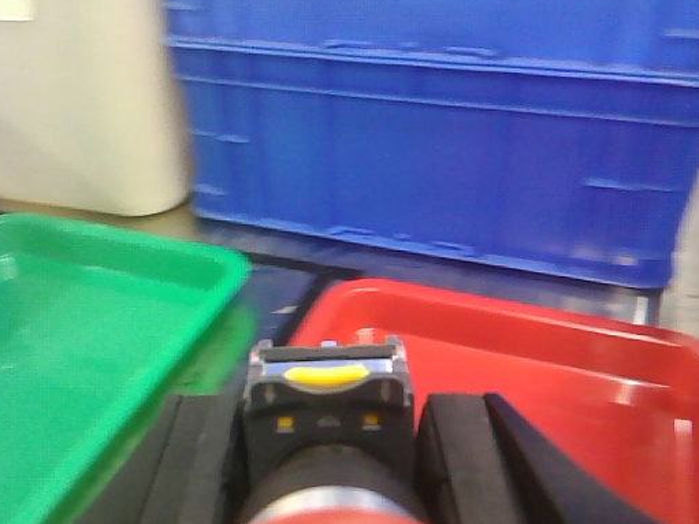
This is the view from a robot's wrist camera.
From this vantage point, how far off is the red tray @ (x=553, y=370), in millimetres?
Approximately 450 mm.
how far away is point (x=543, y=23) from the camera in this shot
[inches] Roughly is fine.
Approximately 18 in.
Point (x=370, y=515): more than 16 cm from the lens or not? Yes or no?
No.
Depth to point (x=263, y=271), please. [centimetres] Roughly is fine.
Approximately 57 cm.
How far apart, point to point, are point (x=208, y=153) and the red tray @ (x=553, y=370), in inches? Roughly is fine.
Approximately 13 in.
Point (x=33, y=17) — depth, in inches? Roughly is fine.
Approximately 21 in.
